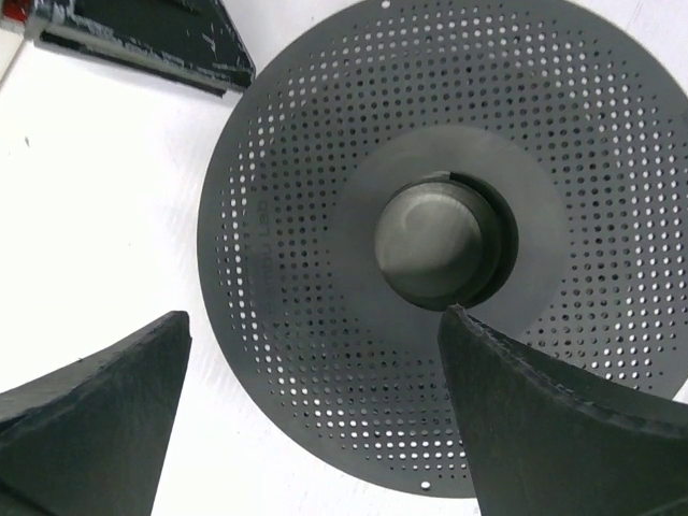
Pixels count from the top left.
viewer distance to the spot at pixel column 334, row 272 (mm): 183
the spot at pixel column 432, row 227 depth (from camera) (mm): 183
closer to camera (the spot at pixel column 26, row 273 vs the spot at pixel column 654, row 383): spot at pixel column 654, row 383
range to the spot at pixel column 342, row 114 (mm): 182
distance from camera to the spot at pixel column 461, row 119 (mm): 180
measured depth of the spot at pixel column 145, row 39 (mm): 160
line length the spot at pixel column 654, row 383 to the spot at pixel column 145, row 39 (mm): 223
